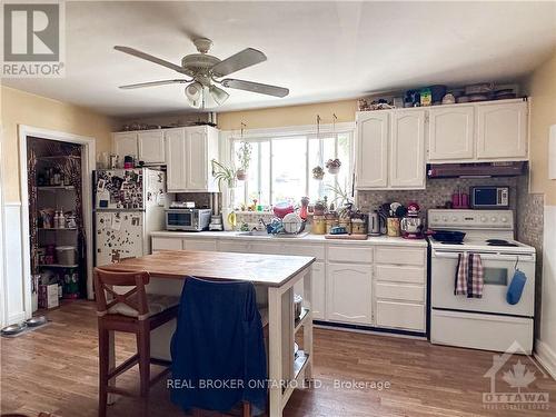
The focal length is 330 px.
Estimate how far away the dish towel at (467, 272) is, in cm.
282.2
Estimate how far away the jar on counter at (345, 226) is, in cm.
371.4
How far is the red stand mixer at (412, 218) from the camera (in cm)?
337.5
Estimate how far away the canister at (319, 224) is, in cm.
386.5
